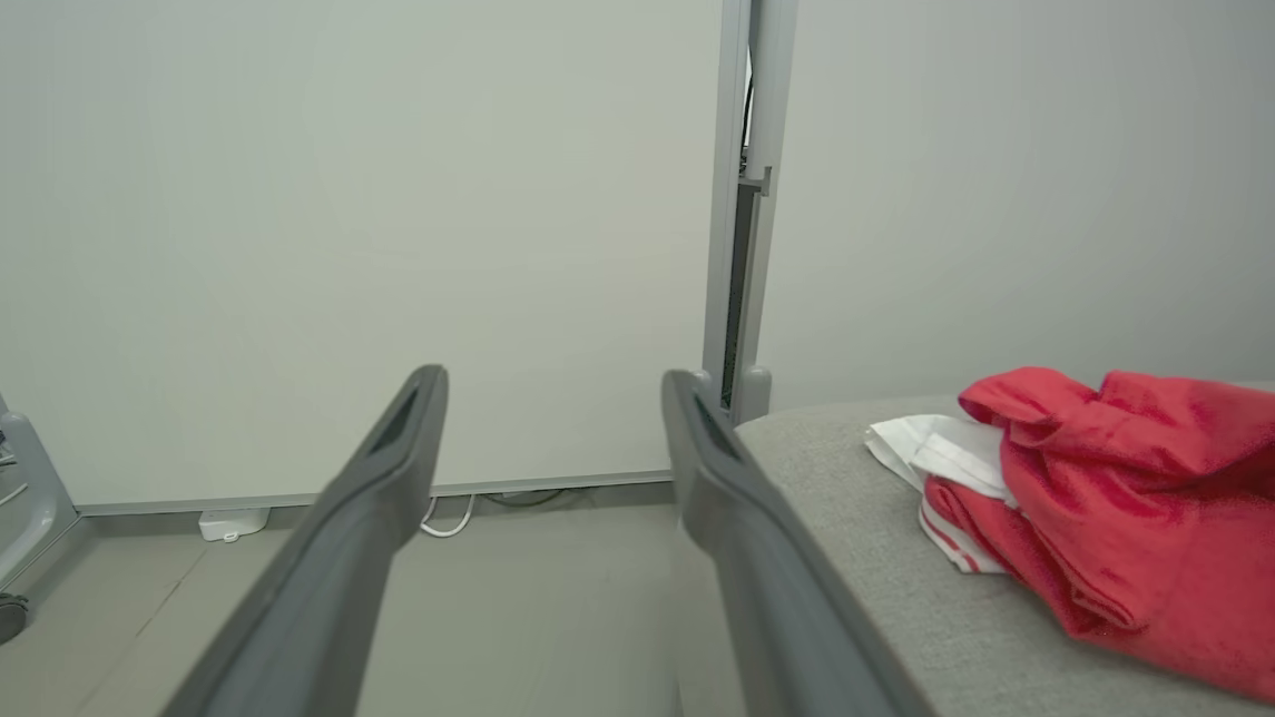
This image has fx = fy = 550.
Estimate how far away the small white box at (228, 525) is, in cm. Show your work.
Physical size ≈ 9.8 cm
Opposite edges: (199, 527), (266, 523)
Size in the image = √((266 − 199)² + (527 − 523)²) = 67 px
Distance = focal length × physical size ÷ size in the image = 550 × 9.8 ÷ 67 = 80.4 cm
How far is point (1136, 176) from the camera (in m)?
0.61
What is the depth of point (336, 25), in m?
0.55
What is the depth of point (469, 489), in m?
0.81
